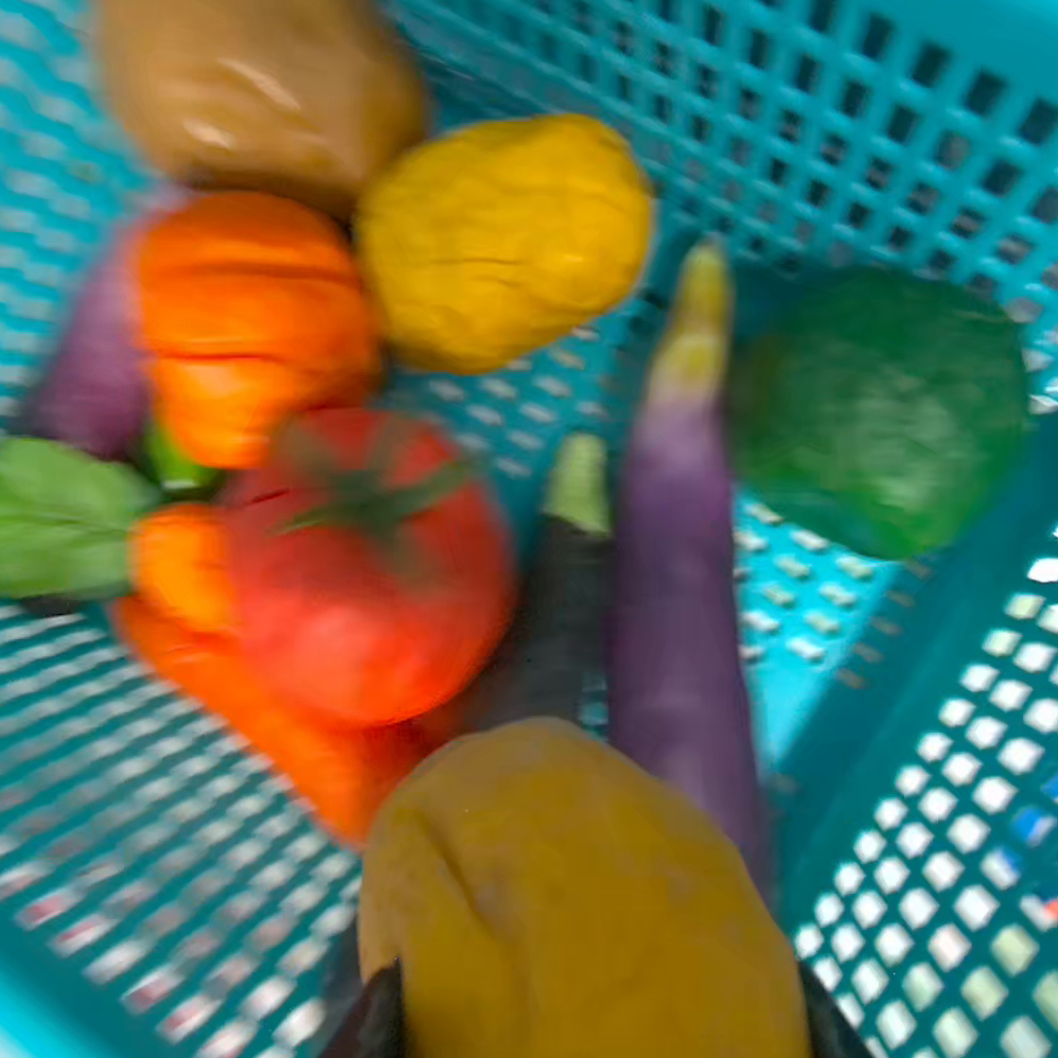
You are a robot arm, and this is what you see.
From the camera's view, would pushing the tomato located at (370,560) on its right side make it slide toward the green vegetable located at (879,423)? no
Which edge should a side-to-side scan start from, right or left, if the purple eggplant located at (682,728) is meant to come after the green vegetable located at (879,423)? right
Filling the blank in 'the tomato located at (370,560) is to the ___ of the purple eggplant located at (682,728)', which word makes it false, left or right? right
